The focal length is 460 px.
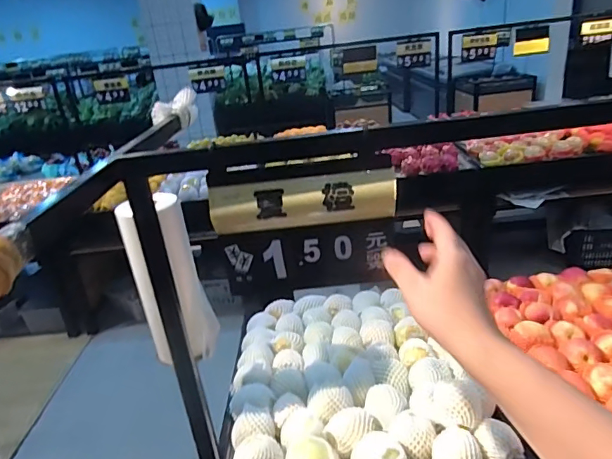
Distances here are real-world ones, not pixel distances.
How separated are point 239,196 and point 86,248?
7.237 ft

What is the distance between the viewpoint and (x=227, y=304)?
9.352ft

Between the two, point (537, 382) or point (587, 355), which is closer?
point (537, 382)

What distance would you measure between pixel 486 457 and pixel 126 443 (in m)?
1.72

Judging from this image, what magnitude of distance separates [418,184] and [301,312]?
147.4 cm

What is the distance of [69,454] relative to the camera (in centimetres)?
198.4

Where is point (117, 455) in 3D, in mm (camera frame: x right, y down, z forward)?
(-813, 971, 1968)

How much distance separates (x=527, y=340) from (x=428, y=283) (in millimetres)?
827

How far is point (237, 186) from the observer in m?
0.53

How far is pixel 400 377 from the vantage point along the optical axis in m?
1.01

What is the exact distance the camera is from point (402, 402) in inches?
36.80

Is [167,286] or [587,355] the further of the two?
[587,355]

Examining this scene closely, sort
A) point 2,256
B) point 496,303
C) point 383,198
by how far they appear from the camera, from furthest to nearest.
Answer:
point 496,303 → point 383,198 → point 2,256

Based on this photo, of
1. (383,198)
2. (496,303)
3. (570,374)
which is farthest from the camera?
(496,303)

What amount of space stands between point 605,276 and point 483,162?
133.3 cm

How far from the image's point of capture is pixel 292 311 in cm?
132.0

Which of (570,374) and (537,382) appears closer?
(537,382)

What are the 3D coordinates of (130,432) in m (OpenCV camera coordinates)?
(-0.789, 0.913, 2.055)

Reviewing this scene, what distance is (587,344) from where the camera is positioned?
1.05 meters

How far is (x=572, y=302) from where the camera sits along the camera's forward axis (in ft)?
3.97

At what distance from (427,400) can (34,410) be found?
7.007 ft

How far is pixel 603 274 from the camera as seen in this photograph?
4.445 ft

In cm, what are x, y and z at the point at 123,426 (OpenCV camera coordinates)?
(-83.3, 89.7, 208.5)
